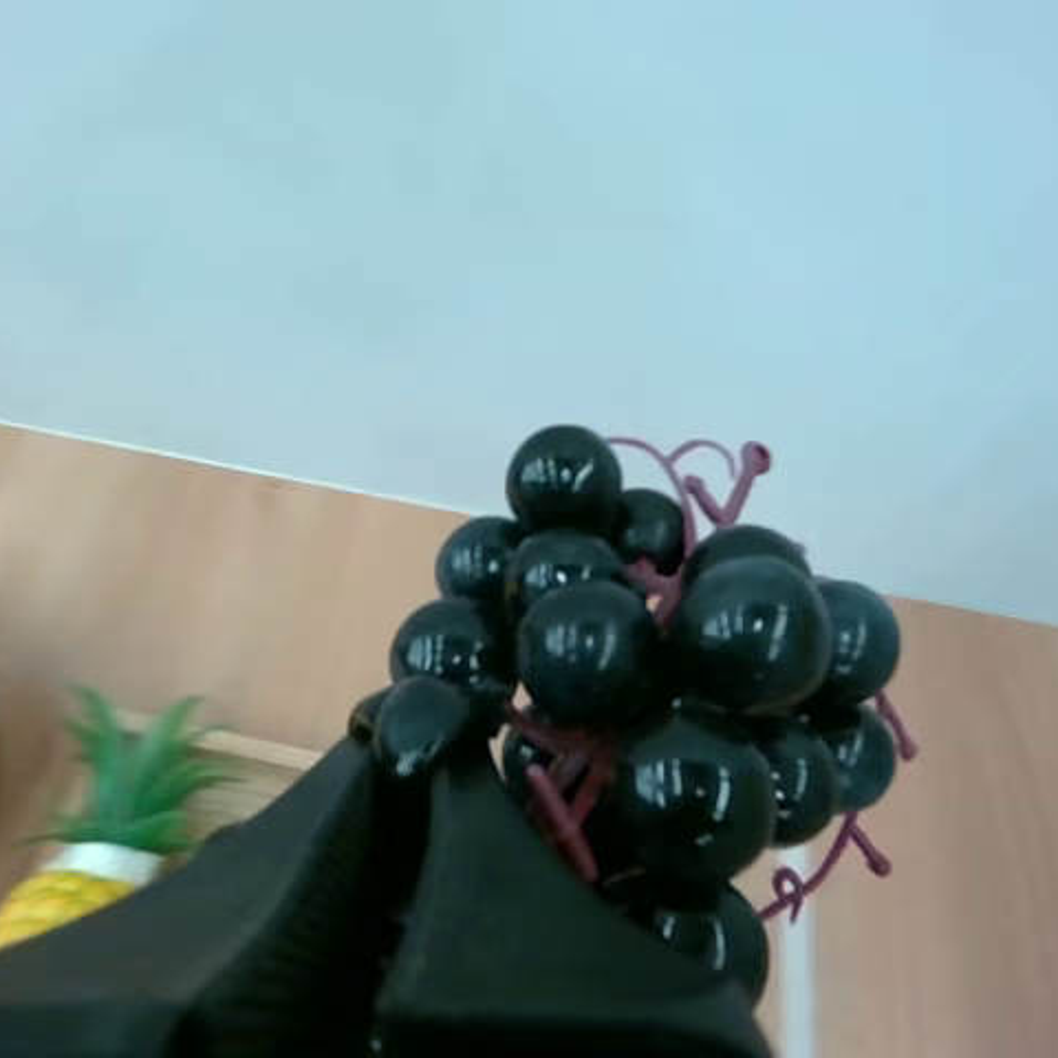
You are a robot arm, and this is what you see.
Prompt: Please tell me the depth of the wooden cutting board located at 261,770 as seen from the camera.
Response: Roughly 35.4 cm.

